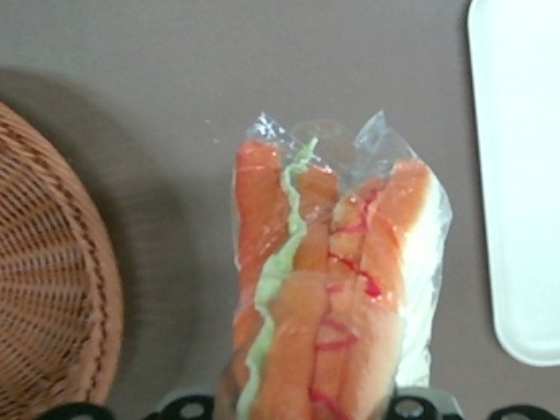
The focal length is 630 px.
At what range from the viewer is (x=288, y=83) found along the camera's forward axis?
0.416 m

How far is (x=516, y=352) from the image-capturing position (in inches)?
16.63

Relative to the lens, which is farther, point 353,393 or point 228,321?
point 228,321

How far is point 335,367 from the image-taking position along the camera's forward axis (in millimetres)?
110

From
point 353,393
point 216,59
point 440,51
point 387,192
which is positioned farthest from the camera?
point 216,59

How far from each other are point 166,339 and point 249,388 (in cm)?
37.1

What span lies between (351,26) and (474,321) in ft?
0.715

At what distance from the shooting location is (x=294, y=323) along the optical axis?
120mm

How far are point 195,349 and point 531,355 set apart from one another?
23.6 centimetres

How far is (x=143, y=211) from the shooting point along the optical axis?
453 millimetres

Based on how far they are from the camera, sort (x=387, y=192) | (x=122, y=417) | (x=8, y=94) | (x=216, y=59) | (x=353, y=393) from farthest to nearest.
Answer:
1. (x=122, y=417)
2. (x=8, y=94)
3. (x=216, y=59)
4. (x=387, y=192)
5. (x=353, y=393)

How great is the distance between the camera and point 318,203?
156 mm

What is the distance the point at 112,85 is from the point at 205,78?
0.063 meters

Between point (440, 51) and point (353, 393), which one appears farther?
point (440, 51)

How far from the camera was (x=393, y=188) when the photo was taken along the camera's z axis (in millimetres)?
155

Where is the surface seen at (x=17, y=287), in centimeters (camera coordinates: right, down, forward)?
(-17.7, 5.2, 46.4)

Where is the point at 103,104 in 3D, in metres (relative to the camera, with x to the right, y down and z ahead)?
(-0.118, -0.072, 0.441)

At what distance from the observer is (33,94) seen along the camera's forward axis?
448mm

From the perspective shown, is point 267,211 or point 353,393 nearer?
point 353,393

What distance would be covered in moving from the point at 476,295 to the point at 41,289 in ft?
0.977

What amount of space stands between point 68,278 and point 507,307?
0.298m

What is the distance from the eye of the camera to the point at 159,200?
44.9 cm

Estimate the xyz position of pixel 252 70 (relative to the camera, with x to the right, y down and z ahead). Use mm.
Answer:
(-18, -93, 418)
